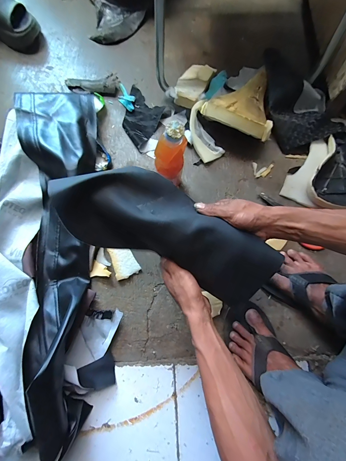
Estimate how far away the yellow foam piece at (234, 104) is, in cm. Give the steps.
Opposite edges: (263, 66), (263, 141)
True size ≈ 19.0 cm
Size in pixels = 141 − 66 = 75 px
Focal length ≈ 240 px
Distance from the camera = focal length × true size ÷ size in pixels = 240 × 19.0 ÷ 75 = 60.8 cm
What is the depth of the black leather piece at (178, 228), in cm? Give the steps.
Opposite edges: (50, 181), (271, 276)
True size ≈ 44.6 cm
Size in pixels = √((271 − 50)² + (276 − 181)²) = 241 px
Distance from the camera = focal length × true size ÷ size in pixels = 240 × 44.6 ÷ 241 = 44.4 cm
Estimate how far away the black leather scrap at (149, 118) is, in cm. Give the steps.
Opposite edges: (169, 107), (140, 152)
True size ≈ 15.3 cm
Size in pixels = √((169 − 140)² + (152 − 107)²) = 54 px
Distance from the camera = focal length × true size ÷ size in pixels = 240 × 15.3 ÷ 54 = 68.0 cm
